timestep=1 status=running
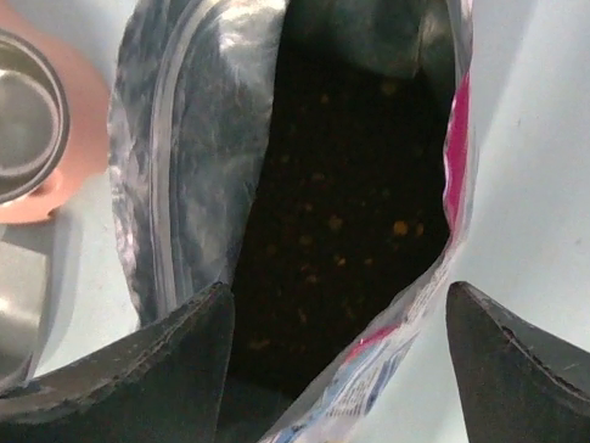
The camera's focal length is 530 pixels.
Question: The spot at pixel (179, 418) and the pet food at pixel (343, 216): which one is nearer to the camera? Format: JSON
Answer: {"result": "spot at pixel (179, 418)"}

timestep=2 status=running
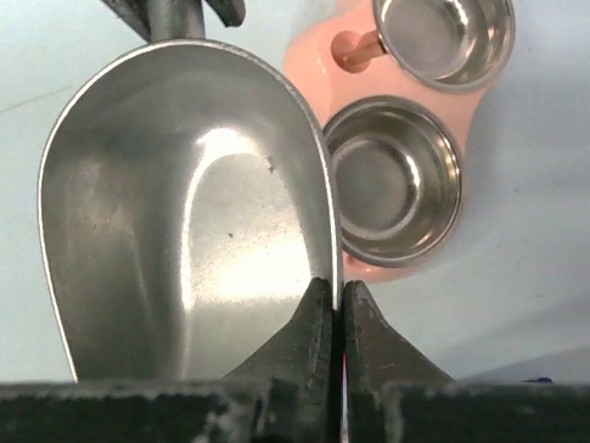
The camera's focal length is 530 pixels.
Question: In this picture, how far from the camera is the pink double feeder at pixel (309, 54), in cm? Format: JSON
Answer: {"result_cm": 40.6}

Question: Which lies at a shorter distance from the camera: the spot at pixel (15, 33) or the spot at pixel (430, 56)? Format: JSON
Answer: {"result": "spot at pixel (15, 33)"}

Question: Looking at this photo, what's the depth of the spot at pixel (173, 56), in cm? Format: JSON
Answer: {"result_cm": 14.0}

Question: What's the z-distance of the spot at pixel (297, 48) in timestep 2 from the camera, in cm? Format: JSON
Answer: {"result_cm": 42.4}

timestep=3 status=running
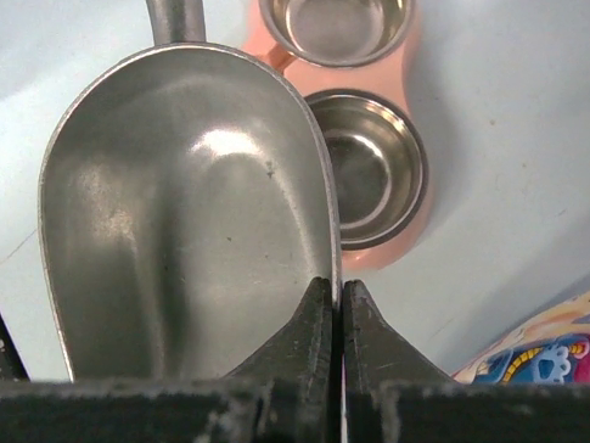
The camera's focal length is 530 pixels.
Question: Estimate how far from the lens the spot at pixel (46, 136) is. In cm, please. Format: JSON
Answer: {"result_cm": 47.7}

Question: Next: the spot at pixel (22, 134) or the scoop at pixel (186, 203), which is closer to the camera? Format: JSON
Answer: {"result": "scoop at pixel (186, 203)"}

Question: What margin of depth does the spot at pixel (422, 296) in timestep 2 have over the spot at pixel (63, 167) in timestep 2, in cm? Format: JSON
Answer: {"result_cm": 31.2}

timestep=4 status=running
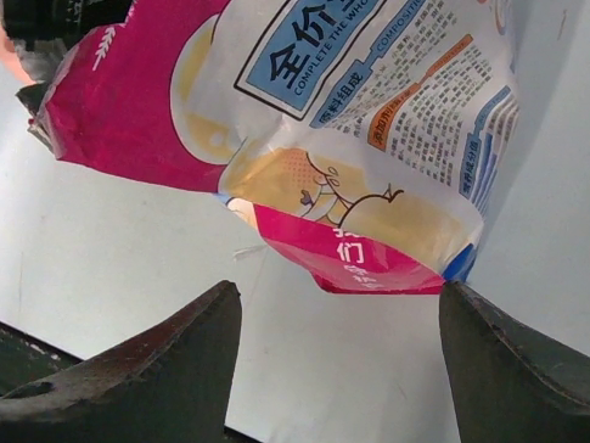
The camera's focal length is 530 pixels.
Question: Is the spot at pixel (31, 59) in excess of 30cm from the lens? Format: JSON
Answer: {"result": false}

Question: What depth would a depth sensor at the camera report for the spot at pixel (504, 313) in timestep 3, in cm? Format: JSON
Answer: {"result_cm": 43.9}

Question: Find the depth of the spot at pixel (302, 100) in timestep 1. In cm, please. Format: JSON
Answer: {"result_cm": 31.8}

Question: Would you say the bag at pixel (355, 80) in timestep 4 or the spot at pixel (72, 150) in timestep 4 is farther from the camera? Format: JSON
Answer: {"result": "bag at pixel (355, 80) in timestep 4"}

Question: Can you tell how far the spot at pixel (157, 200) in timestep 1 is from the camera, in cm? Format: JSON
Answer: {"result_cm": 17.9}

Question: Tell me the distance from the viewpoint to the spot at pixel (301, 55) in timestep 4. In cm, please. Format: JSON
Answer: {"result_cm": 18.6}

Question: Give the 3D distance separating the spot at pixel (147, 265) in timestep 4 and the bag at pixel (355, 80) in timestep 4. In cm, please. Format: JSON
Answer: {"result_cm": 34.8}

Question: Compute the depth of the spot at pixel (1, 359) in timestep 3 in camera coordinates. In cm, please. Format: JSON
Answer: {"result_cm": 43.4}

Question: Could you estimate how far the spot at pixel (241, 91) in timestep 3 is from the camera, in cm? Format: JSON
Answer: {"result_cm": 14.8}

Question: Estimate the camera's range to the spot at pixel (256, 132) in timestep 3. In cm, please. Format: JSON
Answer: {"result_cm": 15.7}

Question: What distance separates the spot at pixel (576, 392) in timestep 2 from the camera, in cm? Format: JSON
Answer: {"result_cm": 3.2}

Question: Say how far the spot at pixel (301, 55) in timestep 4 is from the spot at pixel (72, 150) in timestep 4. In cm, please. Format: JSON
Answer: {"result_cm": 8.2}

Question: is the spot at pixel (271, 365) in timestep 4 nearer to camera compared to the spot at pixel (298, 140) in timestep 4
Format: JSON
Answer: {"result": false}

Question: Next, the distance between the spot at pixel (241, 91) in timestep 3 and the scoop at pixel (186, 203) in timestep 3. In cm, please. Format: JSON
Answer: {"result_cm": 4.0}

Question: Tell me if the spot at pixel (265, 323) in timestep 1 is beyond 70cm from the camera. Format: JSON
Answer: {"result": false}

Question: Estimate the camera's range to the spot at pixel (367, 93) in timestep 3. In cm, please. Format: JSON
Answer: {"result_cm": 42.6}

